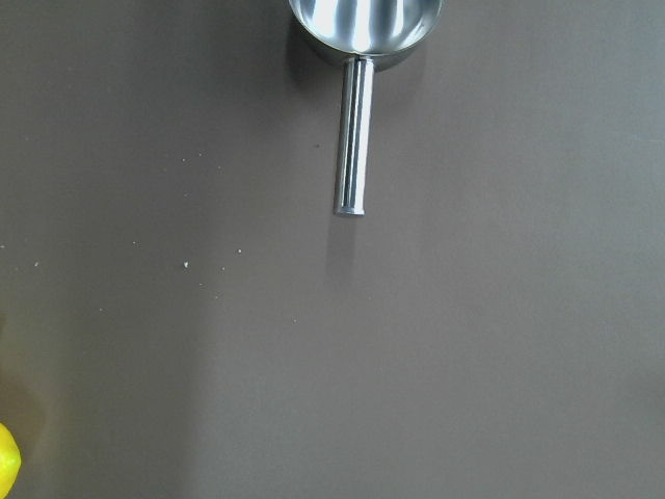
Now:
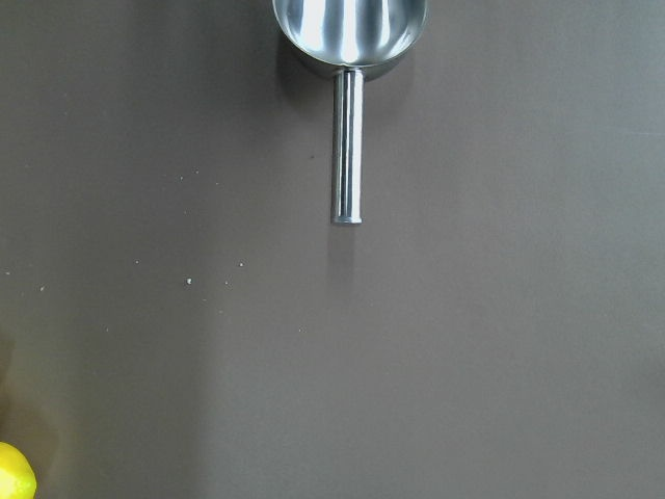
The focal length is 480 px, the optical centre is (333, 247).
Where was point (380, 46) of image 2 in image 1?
[393, 36]
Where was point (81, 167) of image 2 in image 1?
[82, 143]
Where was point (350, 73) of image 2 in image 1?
[361, 61]
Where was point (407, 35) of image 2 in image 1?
[421, 27]
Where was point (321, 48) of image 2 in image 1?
[333, 35]
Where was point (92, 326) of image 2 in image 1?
[86, 305]
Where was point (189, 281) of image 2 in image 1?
[186, 264]
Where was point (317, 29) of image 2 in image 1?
[329, 16]
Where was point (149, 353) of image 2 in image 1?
[141, 336]
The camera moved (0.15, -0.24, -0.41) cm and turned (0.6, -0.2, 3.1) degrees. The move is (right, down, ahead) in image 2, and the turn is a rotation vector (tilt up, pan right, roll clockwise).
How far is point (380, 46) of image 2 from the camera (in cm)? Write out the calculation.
In image 1: (393, 36)
Lens distortion: small
Without the rotation = (393, 36) rotated by (-0.6, 0.2, -3.1) degrees = (383, 39)
Disparity in y = 39 - 46 = -7 px, too small to triangulate
Estimated depth ~ 31.9 cm
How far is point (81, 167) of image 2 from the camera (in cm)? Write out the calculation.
In image 1: (82, 143)
Lens distortion: small
Without the rotation = (82, 143) rotated by (-0.6, 0.2, -3.1) degrees = (80, 162)
Disparity in y = 162 - 167 = -5 px, too small to triangulate
Estimated depth ~ 32.6 cm
